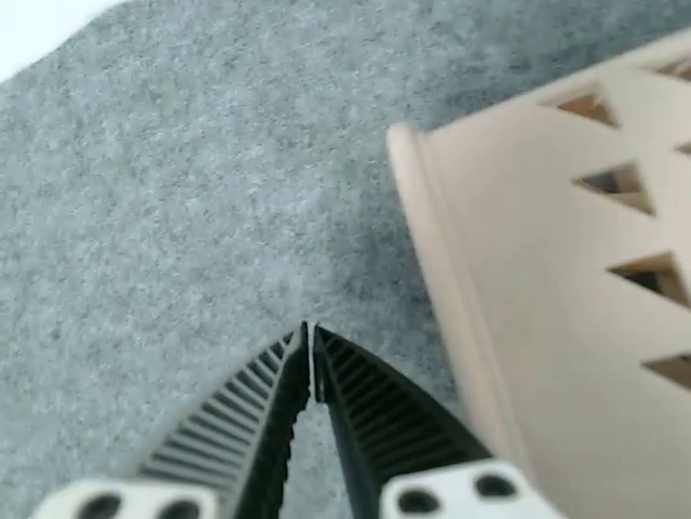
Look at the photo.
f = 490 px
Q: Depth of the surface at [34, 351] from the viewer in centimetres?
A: Approximately 22.7 cm.
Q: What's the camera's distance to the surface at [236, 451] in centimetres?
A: Close to 8.7 cm.
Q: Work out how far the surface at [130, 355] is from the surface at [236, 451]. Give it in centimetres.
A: Estimated: 15.0 cm.
